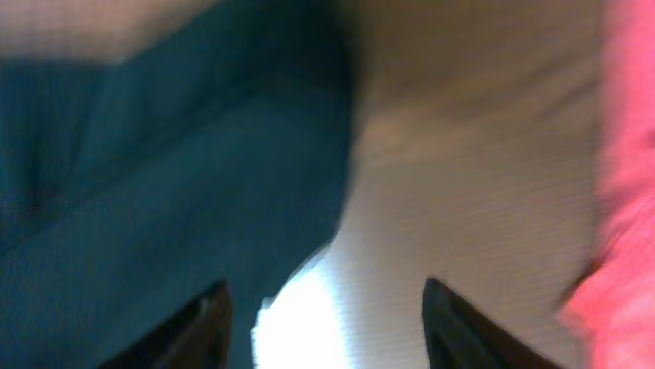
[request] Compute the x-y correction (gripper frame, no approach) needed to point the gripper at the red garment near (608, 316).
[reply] 17.4 cm right / 8.7 cm down
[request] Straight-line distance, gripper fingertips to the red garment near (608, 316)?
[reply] 21.0 cm
